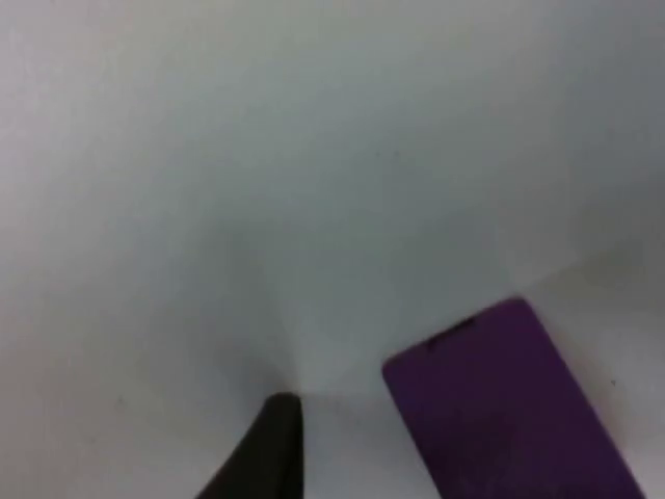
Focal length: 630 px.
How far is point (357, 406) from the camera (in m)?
0.131
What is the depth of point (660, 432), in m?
0.145
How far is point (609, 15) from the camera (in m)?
0.101
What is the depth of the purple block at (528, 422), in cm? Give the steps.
True span ≈ 3.0 cm
Edge pixels: (431, 474), (584, 394)
Apparent span = √((584 − 431)² + (474 − 394)²) = 173 px
Distance = focal length × true span / apparent span = 630 × 3.0 / 173 = 10.9 cm
